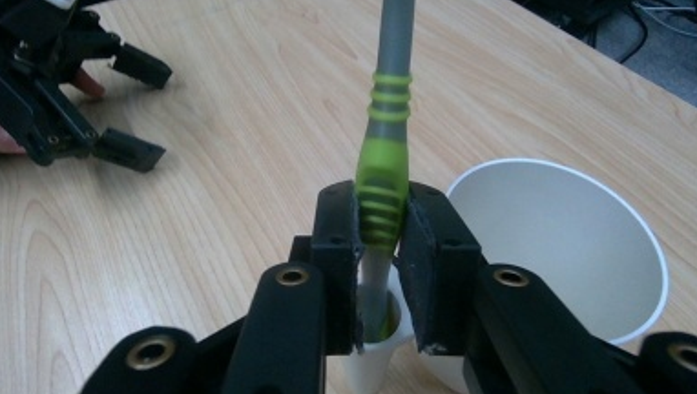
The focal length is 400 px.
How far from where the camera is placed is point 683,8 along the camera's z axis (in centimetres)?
147.0

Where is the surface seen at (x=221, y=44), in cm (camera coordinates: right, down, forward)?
(-12.2, -14.6, 37.6)

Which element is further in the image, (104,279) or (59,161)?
(59,161)

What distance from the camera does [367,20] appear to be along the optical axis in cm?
40.1

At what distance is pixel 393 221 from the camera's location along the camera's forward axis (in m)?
0.096

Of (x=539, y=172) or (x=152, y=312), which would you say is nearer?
(x=539, y=172)

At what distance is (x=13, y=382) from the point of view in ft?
0.647

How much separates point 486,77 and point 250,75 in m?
0.206

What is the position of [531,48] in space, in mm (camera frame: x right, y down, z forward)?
(172, -139, 375)

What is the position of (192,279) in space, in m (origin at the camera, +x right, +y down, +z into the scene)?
(-0.093, 0.049, 0.232)

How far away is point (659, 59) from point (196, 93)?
160.0 centimetres

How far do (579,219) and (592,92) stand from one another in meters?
0.228

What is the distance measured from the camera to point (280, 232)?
0.827 feet

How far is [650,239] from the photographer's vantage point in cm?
13.9

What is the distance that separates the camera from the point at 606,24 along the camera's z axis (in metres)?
1.480

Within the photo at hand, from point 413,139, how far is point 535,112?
106mm

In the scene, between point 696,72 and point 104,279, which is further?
point 696,72

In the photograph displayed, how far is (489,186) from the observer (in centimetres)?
16.3

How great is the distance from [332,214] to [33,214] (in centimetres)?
27.0

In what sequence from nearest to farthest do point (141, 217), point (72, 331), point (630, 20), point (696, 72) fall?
point (72, 331), point (141, 217), point (696, 72), point (630, 20)

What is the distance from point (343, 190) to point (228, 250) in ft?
0.539

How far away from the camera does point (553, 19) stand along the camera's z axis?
1426 mm

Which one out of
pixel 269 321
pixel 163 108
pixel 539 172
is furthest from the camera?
pixel 163 108
